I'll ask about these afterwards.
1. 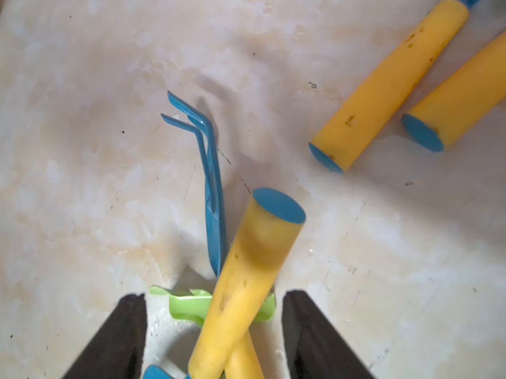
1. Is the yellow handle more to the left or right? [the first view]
right
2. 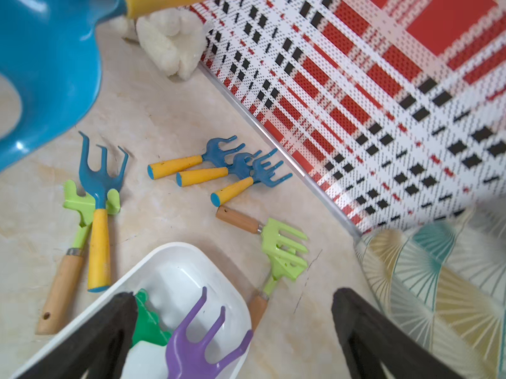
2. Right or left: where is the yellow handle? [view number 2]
left
